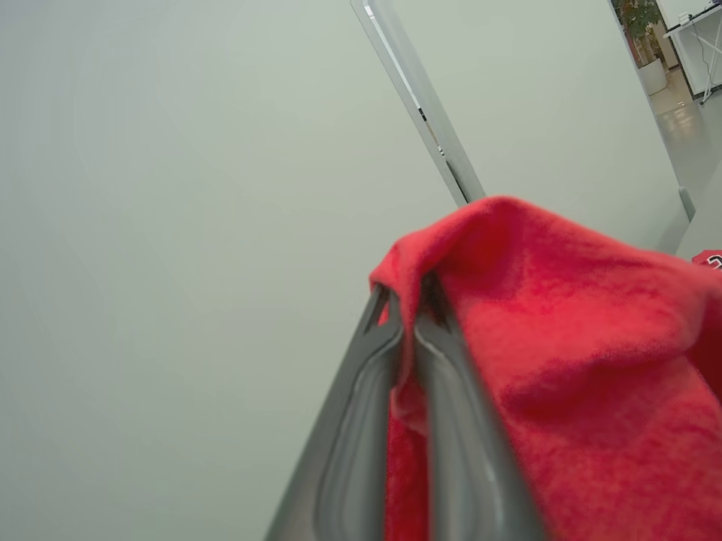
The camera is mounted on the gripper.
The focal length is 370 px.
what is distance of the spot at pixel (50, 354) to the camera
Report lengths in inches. 15.6 in
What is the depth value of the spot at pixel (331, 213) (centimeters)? 56.2 cm
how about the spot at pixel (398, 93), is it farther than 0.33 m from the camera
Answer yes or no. yes
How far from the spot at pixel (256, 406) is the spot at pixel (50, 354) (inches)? 9.0 in
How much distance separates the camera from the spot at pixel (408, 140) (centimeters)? 64.2 cm
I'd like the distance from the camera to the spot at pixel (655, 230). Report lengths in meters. 1.065 m
